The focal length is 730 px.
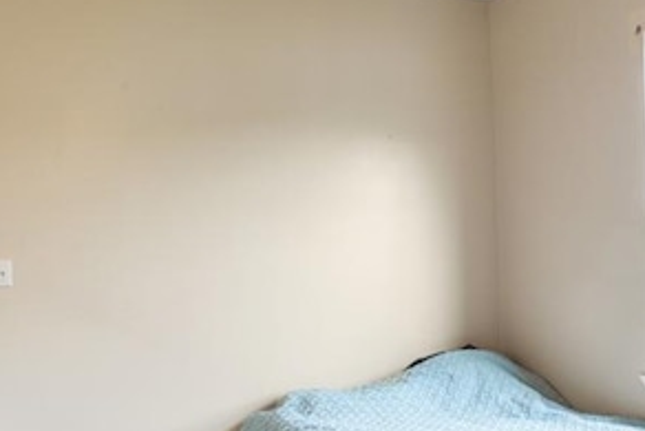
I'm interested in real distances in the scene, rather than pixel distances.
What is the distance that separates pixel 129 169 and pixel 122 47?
19.7 inches

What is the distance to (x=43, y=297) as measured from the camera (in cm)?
282

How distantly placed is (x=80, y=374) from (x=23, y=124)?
102cm

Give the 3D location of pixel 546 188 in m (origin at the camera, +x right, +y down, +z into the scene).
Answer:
(0.99, -0.10, 3.43)

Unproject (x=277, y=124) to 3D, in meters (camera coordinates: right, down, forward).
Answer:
(-0.21, -0.39, 3.31)

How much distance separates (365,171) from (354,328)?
0.73 metres

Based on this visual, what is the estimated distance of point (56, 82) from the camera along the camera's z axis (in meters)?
2.95

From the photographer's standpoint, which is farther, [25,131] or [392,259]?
[392,259]

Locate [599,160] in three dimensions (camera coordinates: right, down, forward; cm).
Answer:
(112, -21, 316)

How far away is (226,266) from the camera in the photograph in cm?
313

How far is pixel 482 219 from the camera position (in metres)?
3.72

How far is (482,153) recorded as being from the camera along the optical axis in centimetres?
377

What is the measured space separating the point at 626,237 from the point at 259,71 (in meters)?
1.66

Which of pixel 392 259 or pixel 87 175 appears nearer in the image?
pixel 87 175

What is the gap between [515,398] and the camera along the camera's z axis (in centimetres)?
310

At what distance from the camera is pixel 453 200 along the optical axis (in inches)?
144

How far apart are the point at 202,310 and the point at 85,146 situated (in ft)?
2.70

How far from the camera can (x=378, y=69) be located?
3.57 meters

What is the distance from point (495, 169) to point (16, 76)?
2.26 meters

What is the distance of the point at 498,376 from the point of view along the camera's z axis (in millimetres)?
3222
